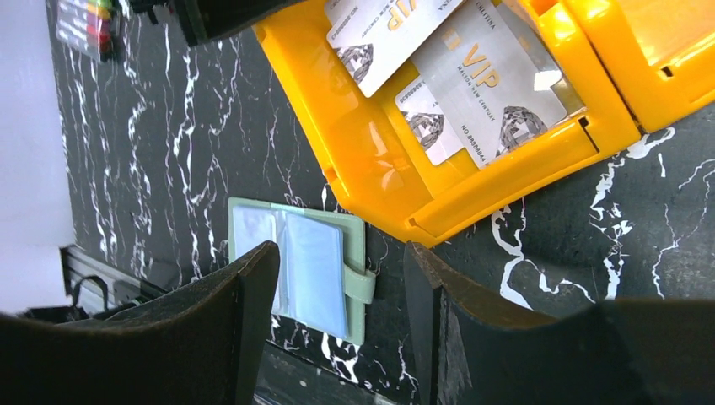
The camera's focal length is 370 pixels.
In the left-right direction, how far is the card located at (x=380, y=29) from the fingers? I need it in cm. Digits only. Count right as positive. 2.3
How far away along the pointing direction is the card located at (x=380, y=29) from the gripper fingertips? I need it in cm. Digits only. 13.4
